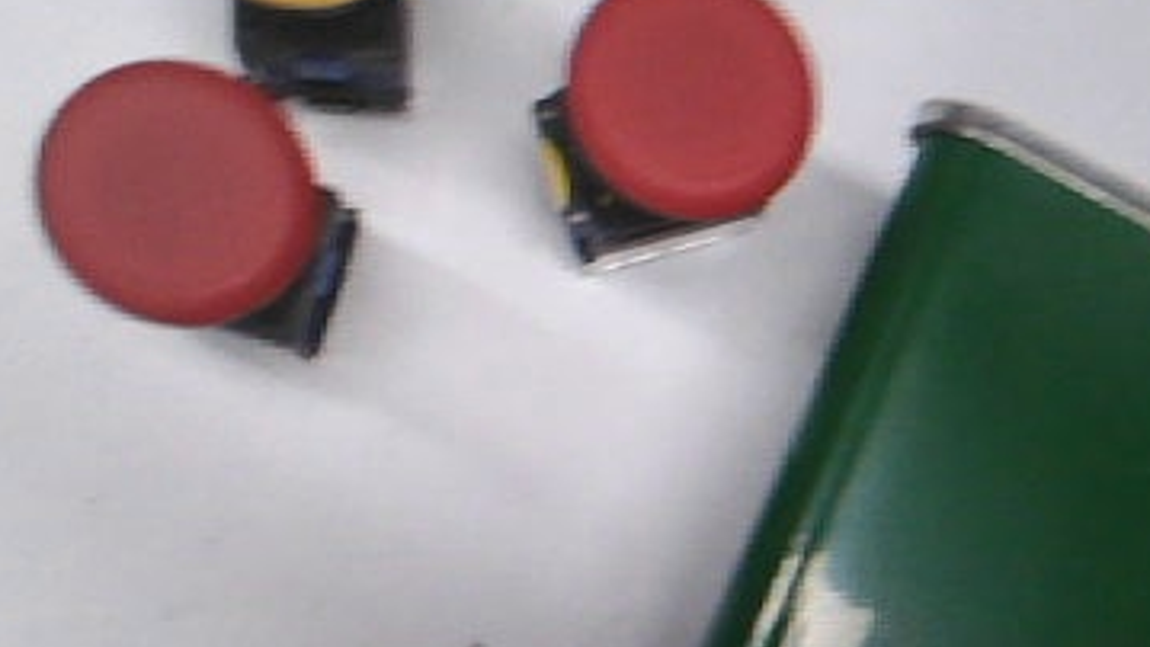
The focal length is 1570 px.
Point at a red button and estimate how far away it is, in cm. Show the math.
Pixel: (690, 91)
Edge pixels: (568, 94), (812, 94)
Size in pixels = 812 - 568 = 244 px
Actual size ≈ 3.7 cm
Distance = focal length * actual size / size in pixels = 1570 * 3.7 / 244 = 23.8 cm
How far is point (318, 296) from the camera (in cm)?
27.1
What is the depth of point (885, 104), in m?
0.320
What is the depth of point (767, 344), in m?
0.315
